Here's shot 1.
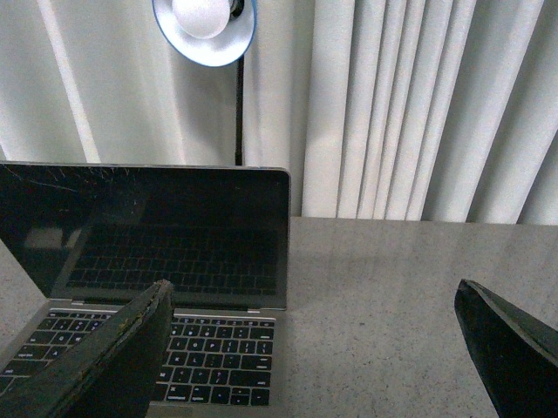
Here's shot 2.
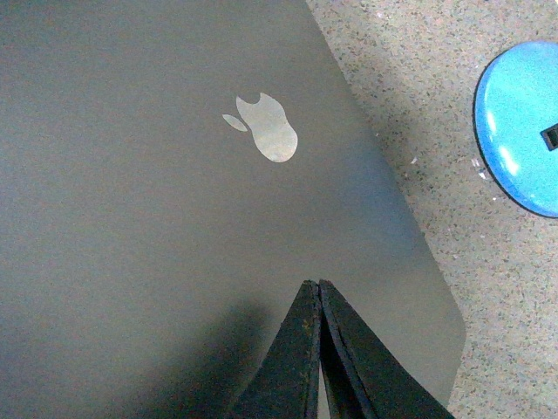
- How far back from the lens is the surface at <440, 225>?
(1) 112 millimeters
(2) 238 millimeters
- (2)
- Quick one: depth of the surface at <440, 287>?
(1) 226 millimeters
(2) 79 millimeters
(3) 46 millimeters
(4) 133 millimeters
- (1)
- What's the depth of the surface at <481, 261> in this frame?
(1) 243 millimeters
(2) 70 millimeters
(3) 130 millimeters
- (1)
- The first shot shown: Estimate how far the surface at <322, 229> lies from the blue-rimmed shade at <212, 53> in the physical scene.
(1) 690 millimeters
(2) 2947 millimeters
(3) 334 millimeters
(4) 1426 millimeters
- (3)
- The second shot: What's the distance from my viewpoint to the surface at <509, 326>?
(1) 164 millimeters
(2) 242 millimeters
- (2)
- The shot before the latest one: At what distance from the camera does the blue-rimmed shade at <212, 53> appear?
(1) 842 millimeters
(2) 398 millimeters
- (2)
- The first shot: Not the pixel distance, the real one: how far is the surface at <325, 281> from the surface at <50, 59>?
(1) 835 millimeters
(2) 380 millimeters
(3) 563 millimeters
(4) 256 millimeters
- (3)
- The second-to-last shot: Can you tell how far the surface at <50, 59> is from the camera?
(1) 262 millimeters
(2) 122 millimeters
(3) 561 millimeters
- (3)
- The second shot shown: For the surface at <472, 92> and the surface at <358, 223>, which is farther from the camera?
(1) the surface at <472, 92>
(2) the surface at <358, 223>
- (1)
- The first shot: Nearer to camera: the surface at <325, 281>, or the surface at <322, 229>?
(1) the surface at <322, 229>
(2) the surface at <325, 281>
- (2)
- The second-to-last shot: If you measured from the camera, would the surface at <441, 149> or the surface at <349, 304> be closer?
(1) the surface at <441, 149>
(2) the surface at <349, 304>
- (2)
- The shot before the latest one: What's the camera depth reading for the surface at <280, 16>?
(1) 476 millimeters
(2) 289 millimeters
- (1)
